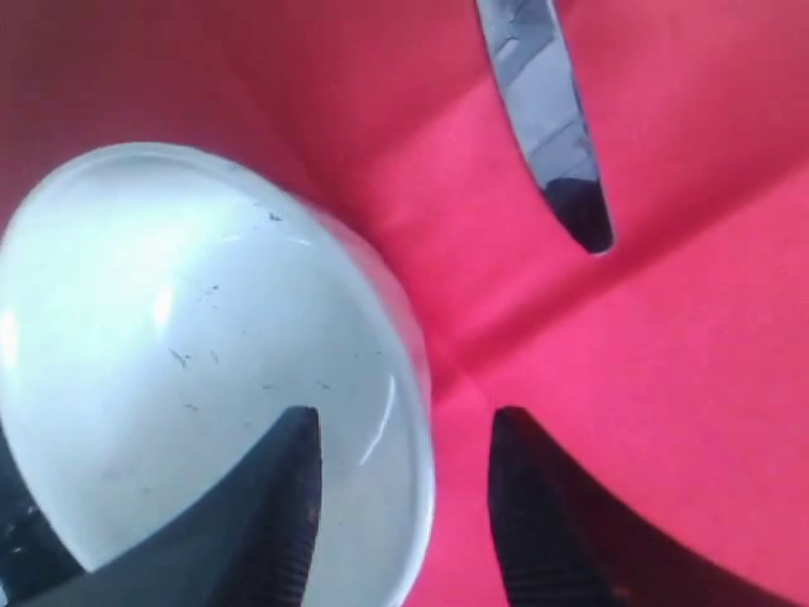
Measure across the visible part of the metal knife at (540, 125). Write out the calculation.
Actual size ≈ 1.6 cm
Opposite edges: (513, 133), (583, 114)
Apparent size = sqrt((583 - 513)^2 + (133 - 114)^2) = 73 px
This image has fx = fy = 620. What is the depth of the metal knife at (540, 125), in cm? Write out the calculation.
Distance = focal length * actual size / apparent size = 620 * 1.6 / 73 = 13.6 cm
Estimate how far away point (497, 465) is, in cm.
11.0
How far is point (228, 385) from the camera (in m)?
0.194
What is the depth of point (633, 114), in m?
0.138
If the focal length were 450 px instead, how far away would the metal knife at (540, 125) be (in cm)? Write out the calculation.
Distance = focal length * actual size / apparent size = 450 * 1.6 / 73 = 9.9 cm
